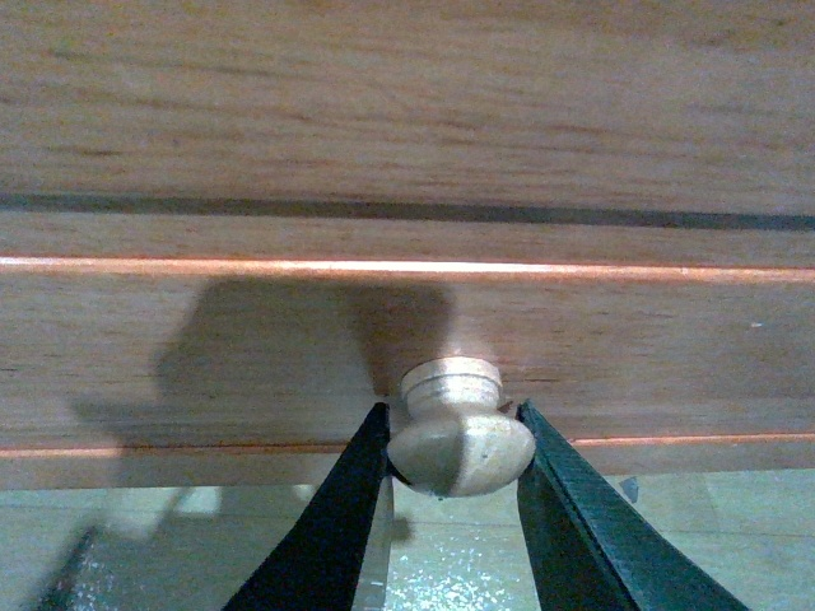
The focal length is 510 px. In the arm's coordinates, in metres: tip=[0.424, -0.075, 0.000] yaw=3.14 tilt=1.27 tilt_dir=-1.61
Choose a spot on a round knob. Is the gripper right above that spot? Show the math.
Round knob: at (460, 448)
Spot straight below the gripper: (451, 419)
Gap right in the picture ≈ -0.004 m
Gap up in the picture ≈ -0.017 m
Picture right, in the arm's axes = (cos(yaw), sin(yaw)) = (cos(3.14), sin(3.14)) = (-1.000, 0.002)
Picture up, in the arm's axes = (-sin(yaw), cos(yaw)) = (-0.002, -1.000)
Move = gap right × picture right + gap up × picture up = -0.004 × (-1.000, 0.002) + (-0.017) × (-0.002, -1.000) = (0.004, 0.017) m
Goal = tip + move = (0.424, -0.075) + (0.004, 0.017) = (0.428, -0.058) m
Length of the move = √(0.004² + 0.017²) = 0.017 m
Lined up (within 0.02 m)? 0.017 < 0.02, so yes
